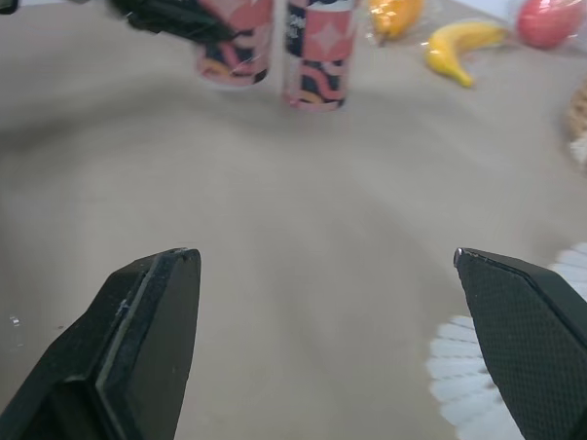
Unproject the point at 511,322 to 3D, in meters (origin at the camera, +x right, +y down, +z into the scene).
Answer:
(0.045, 0.021, 0.077)

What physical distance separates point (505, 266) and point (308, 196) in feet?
0.69

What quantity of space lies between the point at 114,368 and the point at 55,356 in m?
0.01

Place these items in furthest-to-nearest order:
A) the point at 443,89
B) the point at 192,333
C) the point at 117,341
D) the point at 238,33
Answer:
the point at 443,89 → the point at 238,33 → the point at 192,333 → the point at 117,341

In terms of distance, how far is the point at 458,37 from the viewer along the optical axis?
484mm

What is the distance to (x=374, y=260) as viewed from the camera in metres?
0.24

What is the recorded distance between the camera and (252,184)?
293 millimetres

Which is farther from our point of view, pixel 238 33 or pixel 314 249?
pixel 238 33

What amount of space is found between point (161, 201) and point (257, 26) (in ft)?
0.55

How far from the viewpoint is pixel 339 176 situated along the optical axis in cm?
30.5

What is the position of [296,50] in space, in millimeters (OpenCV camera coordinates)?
(3, -153, 344)

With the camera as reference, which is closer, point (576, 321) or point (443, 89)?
point (576, 321)

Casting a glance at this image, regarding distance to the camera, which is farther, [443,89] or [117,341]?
[443,89]

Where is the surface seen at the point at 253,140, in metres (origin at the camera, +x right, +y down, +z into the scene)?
(-0.035, -0.070, 0.336)

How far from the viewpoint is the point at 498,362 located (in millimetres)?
82

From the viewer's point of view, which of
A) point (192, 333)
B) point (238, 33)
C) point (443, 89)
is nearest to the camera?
point (192, 333)

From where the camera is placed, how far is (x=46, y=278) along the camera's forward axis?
225 mm

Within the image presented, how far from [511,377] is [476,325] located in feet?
0.06

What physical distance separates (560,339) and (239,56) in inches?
12.90

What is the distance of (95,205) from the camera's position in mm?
271

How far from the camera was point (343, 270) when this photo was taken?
0.24 m

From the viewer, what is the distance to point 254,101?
1.261 feet
